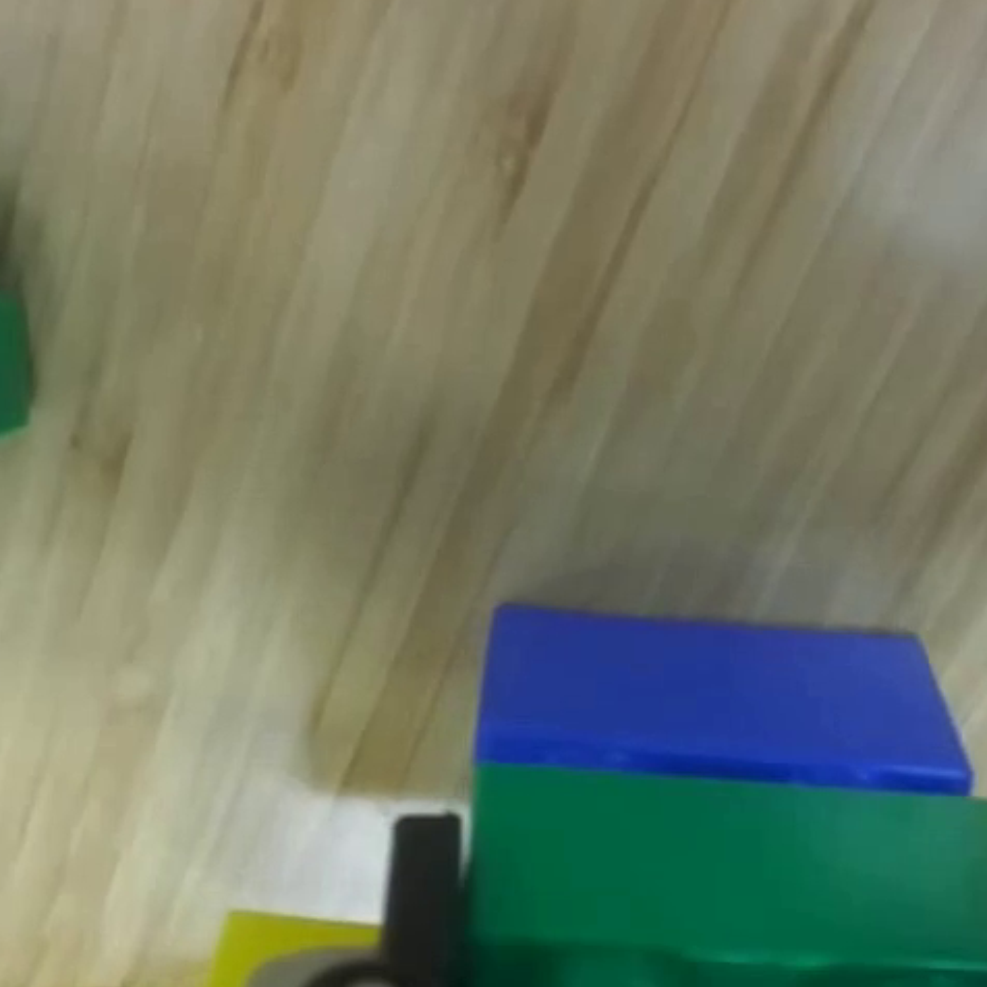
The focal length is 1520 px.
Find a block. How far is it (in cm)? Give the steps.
Pixel: (788, 706)
Edge pixels: (484, 683), (948, 714)
Size in pixels = sqrt((948 - 484)**2 + (714 - 683)**2) = 465 px
Real size ~ 6.1 cm
Distance = focal length * real size / size in pixels = 1520 * 6.1 / 465 = 19.9 cm
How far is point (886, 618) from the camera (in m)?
0.224
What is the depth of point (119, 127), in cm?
19.3
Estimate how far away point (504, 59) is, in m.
0.187
